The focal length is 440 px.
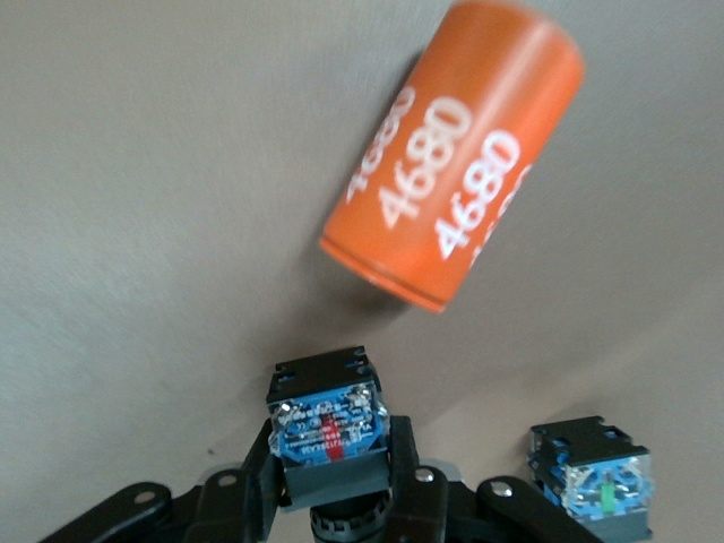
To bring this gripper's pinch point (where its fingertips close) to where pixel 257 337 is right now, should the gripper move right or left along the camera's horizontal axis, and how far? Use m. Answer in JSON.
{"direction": "left", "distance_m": 0.029}

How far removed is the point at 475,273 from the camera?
165mm

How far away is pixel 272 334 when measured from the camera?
158 mm

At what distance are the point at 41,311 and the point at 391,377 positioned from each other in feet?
0.406

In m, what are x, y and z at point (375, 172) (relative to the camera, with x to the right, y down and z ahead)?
(0.003, -0.029, 0.122)

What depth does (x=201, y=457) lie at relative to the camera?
0.164 m

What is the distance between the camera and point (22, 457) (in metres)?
0.154

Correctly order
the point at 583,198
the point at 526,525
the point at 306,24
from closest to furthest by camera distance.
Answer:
the point at 526,525 < the point at 306,24 < the point at 583,198

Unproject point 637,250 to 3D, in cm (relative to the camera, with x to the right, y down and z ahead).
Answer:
(10.8, -1.0, 17.3)

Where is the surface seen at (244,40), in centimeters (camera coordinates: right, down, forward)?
(-3.8, -7.5, 13.8)

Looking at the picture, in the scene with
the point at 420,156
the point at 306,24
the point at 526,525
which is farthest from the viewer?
the point at 306,24

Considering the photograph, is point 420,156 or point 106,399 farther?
point 106,399

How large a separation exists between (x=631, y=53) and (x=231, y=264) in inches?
6.35

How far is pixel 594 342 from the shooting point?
0.588 ft

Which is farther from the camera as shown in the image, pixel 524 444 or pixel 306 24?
pixel 524 444

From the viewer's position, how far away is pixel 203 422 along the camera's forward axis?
0.161 m

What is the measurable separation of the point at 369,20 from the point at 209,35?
0.167 ft

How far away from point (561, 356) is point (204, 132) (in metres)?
0.159

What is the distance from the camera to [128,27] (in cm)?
13.2

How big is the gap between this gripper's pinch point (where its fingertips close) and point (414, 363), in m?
0.041

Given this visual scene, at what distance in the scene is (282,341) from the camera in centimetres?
16.0

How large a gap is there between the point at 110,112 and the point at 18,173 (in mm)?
34

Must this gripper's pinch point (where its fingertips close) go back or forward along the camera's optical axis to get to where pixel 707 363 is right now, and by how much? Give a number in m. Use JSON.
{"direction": "forward", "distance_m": 0.025}

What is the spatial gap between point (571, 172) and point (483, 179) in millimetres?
65

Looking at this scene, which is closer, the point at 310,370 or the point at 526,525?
the point at 526,525

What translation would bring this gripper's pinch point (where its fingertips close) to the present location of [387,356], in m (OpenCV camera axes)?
(0.019, -0.032, 0.003)

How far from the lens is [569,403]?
18.4 cm
